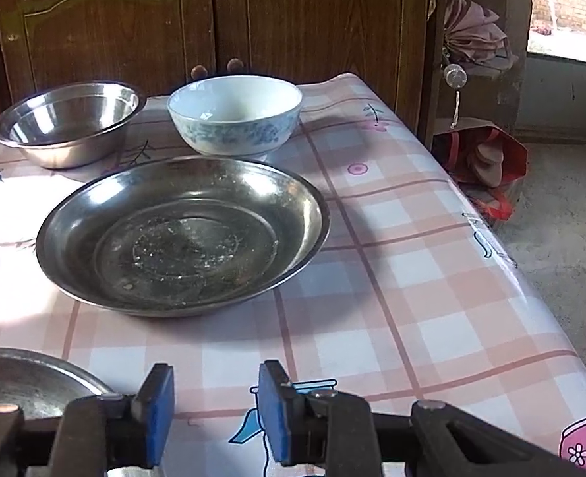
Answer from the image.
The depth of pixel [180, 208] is 0.410 m.
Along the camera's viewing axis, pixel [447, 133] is 1.102 m out.
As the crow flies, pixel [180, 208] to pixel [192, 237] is 0.045 m.
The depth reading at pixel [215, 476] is 0.215 m.
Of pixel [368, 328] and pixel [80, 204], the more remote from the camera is pixel [80, 204].
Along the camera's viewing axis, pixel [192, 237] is 0.377 m out.
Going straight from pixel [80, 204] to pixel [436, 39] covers 0.740 m.
